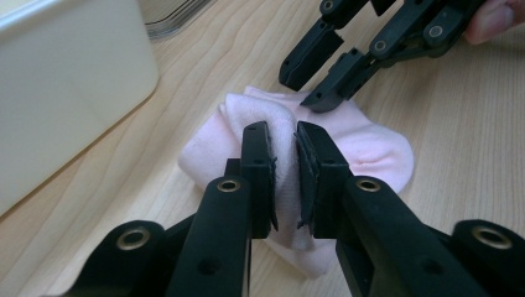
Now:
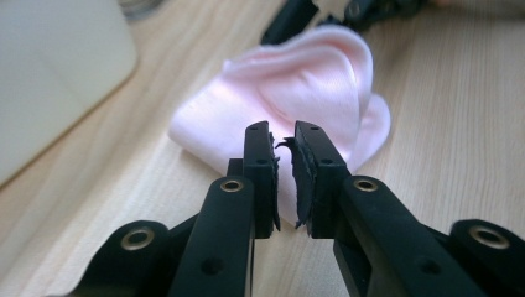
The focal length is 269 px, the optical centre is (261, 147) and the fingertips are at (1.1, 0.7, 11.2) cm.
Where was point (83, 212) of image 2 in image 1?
[97, 233]
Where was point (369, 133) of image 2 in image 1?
[391, 173]
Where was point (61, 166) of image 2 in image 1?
[78, 184]
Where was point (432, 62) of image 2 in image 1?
[456, 94]
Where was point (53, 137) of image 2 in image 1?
[73, 155]
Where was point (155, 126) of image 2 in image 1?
[172, 148]
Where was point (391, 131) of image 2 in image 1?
[413, 166]
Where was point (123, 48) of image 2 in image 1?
[146, 69]
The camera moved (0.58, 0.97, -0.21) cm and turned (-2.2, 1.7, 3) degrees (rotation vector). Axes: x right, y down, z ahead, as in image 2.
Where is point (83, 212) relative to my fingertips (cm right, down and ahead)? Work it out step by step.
In image 1: (97, 233)
Lens distortion: small
With the camera's turn undone = (97, 233) rotated by (2.2, -1.7, -3) degrees = (92, 232)
Parallax in y = 232 - 212 = 20 px
Pixels from centre = 232 - 147 = 85 px
Depth = (focal length · move down - pixels from centre · move ahead) / parallax = (269 · 0.97 - 85 · (-0.21)) / 20 = (260.93 - (-17.85)) / 20 = 278.78 / 20 = 13.9 cm
Right of the camera = (x - centre x) · depth / focal length = (83 - 261) · 13.9 / 269 = -9.2 cm
Down from the camera = (y - centre y) · depth / focal length = (212 - 147) · 13.9 / 269 = 3.4 cm
From the fingertips = (right, down, depth) - fingertips = (-9.2, 3.4, 13.9) - (1.1, 0.7, 11.2) = (-10.3, 2.7, 2.7) cm
If I closed now, would that point be between the fingertips? no
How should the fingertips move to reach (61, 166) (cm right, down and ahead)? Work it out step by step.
In image 1: (78, 184)
Lens distortion: small
With the camera's turn undone = (78, 184) rotated by (2.2, -1.7, -3) degrees = (69, 184)
Parallax in y = 184 - 166 = 18 px
Pixels from centre = 184 - 147 = 37 px
Depth = (focal length · move down - pixels from centre · move ahead) / parallax = (269 · 0.97 - 37 · (-0.21)) / 18 = (260.93 - (-7.77)) / 18 = 268.7 / 18 = 14.9 cm
Right of the camera = (x - centre x) · depth / focal length = (61 - 261) · 14.9 / 269 = -11.1 cm
Down from the camera = (y - centre y) · depth / focal length = (166 - 147) · 14.9 / 269 = 1.1 cm
From the fingertips = (right, down, depth) - fingertips = (-11.1, 1.1, 14.9) - (1.1, 0.7, 11.2) = (-12.2, 0.4, 3.7) cm
If I closed now, would that point be between the fingertips? no
